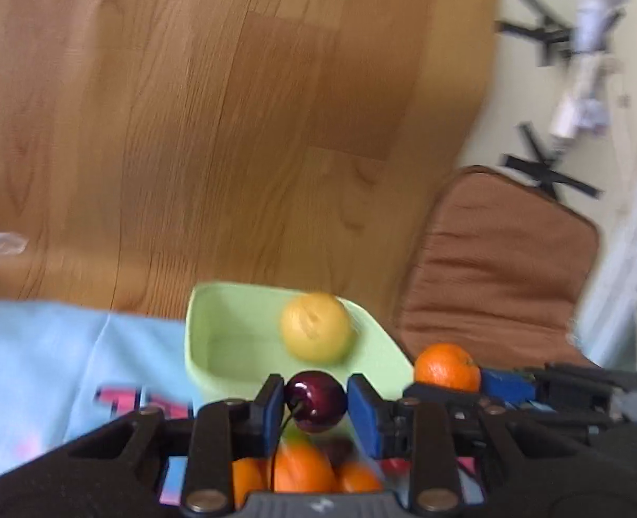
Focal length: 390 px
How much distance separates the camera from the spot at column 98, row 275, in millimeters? approximately 374 mm
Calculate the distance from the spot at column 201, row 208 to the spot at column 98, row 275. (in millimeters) approximately 136 mm
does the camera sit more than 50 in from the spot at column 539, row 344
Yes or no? no
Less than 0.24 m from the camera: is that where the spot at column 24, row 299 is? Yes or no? no
